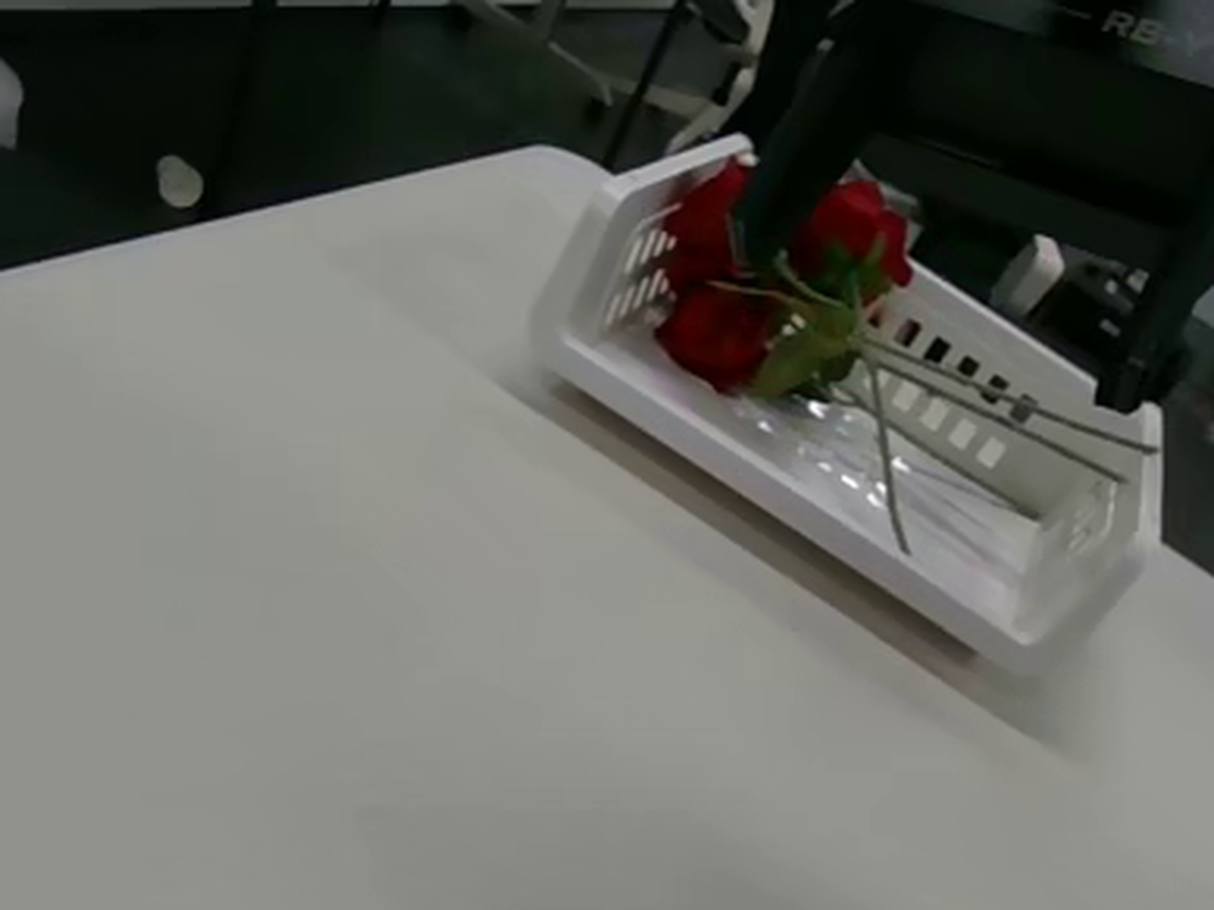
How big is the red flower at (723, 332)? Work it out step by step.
Real span ≈ 6.7 cm
Endpoints: (674, 303), (763, 355)
Span in pixels = √((763 - 674)² + (355 - 303)²) = 103 px
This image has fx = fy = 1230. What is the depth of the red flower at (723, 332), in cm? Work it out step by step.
Depth = focal length · real span / span in pixels = 1230 · 6.7 / 103 = 80.0 cm
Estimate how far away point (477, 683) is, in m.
0.516
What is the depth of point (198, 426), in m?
0.555
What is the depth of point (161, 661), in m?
0.448
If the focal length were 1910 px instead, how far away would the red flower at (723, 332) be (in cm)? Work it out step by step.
Depth = focal length · real span / span in pixels = 1910 · 6.7 / 103 = 124.2 cm
